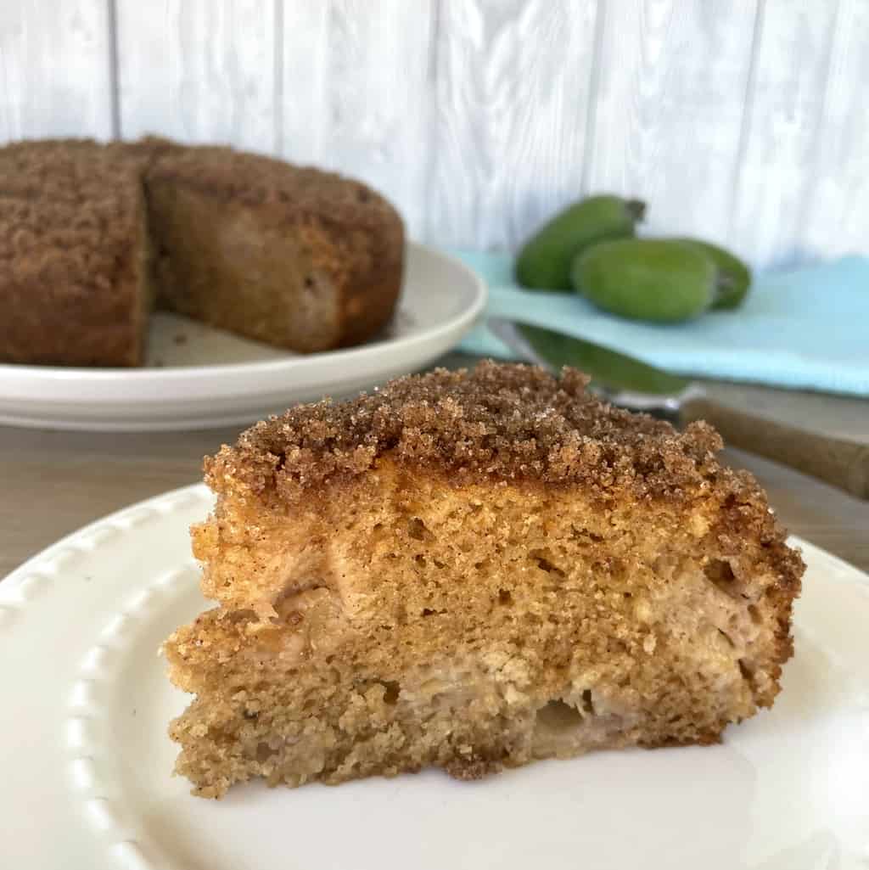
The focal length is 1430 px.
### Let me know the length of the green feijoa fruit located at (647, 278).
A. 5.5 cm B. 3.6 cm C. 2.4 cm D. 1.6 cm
A

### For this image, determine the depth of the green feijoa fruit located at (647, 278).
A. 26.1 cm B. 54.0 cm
B

